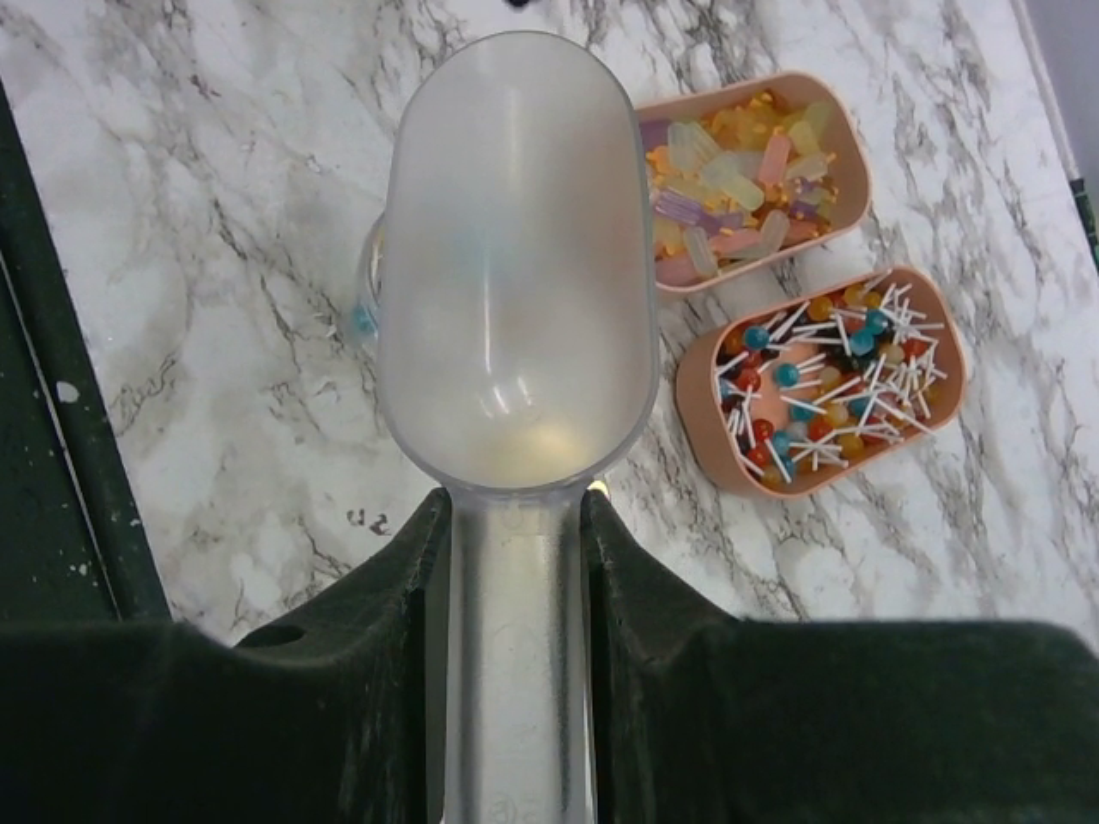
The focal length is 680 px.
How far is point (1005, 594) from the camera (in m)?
0.47
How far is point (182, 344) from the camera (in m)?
0.30
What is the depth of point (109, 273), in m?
0.29
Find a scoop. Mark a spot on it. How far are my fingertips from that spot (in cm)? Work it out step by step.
Where the fingertips would meet: pixel (528, 505), depth ≈ 14.9 cm
Scoop: pixel (517, 325), depth ≈ 13.2 cm
Ahead = object depth − fingertip depth = 13.2 − 14.9 = -1.7 cm
Right of the fingertips ≈ -0.1 cm
Down from the fingertips ≈ -3.7 cm
Distance = √(ahead² + right² + down²) = √((-1.7)² + (-0.1)² + (-3.7)²) = 4.1 cm
